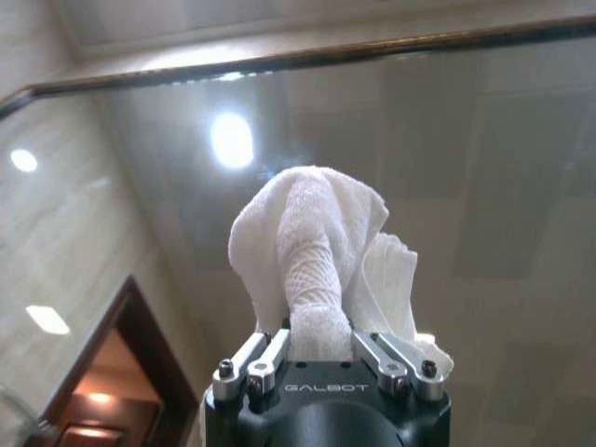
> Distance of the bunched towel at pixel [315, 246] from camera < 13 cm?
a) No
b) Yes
a)
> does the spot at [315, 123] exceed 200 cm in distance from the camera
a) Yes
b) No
b)
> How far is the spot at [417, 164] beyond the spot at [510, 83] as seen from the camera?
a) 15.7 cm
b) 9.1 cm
a)
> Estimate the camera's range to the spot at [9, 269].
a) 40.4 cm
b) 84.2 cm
b)
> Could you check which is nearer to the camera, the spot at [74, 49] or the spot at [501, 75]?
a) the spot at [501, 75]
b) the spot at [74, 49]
a)
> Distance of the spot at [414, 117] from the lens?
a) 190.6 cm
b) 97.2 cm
b)
